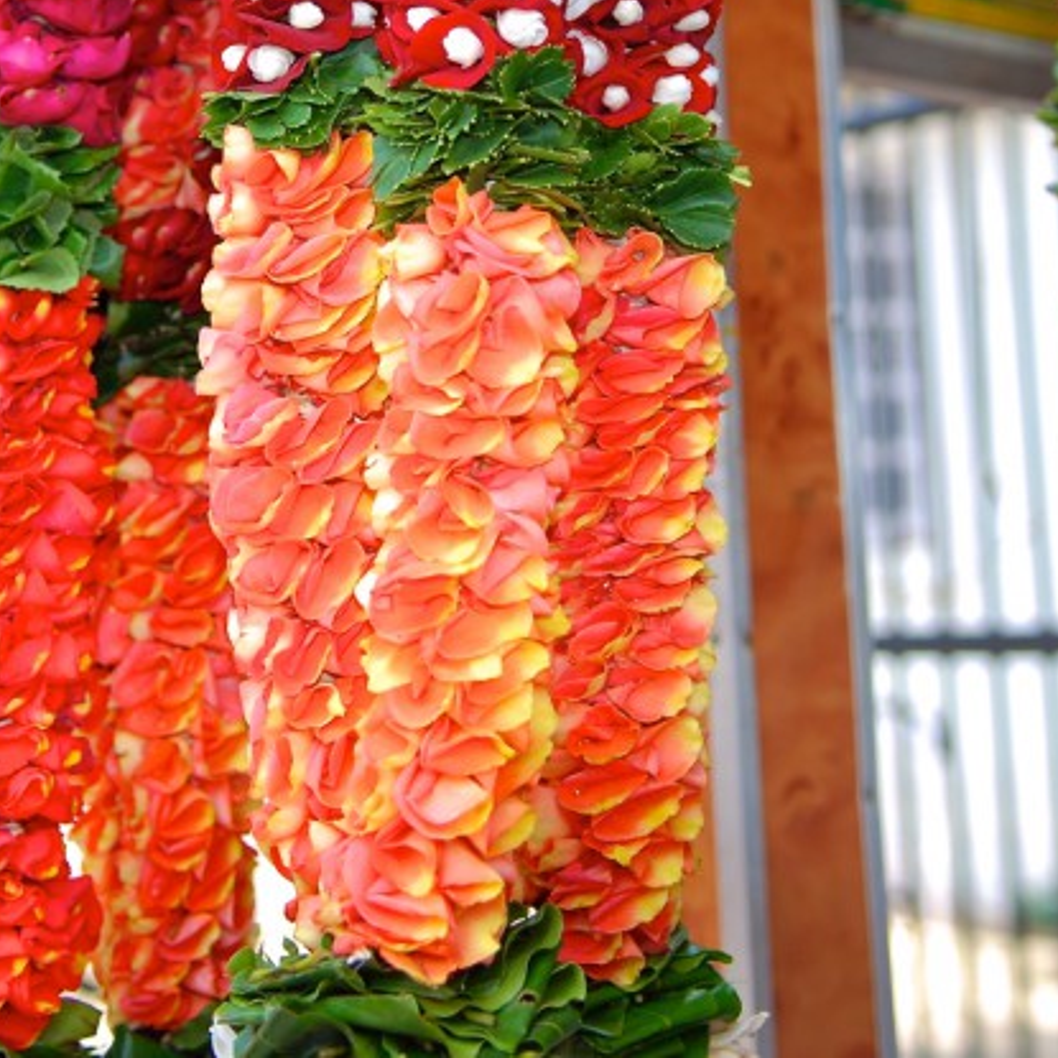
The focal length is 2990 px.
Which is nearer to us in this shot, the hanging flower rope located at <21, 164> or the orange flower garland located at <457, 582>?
the orange flower garland
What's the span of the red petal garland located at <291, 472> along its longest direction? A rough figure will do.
approximately 247mm
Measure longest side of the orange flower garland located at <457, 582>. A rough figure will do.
approximately 238mm
